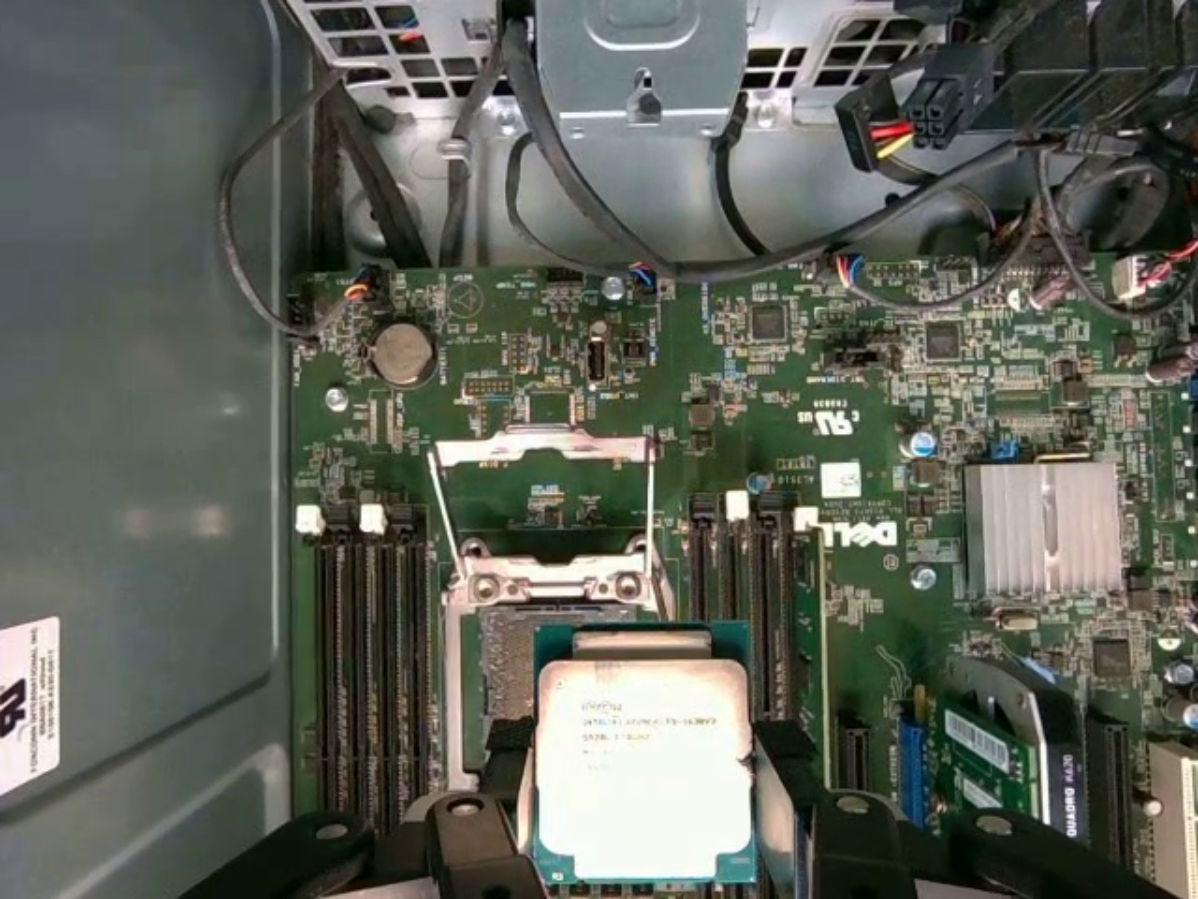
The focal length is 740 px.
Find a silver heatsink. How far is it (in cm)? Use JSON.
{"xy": [1041, 523], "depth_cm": 23.2}
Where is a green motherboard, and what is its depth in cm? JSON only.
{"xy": [847, 448], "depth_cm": 24.6}
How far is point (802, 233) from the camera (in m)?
0.263
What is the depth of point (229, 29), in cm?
22.0
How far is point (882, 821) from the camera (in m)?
0.100
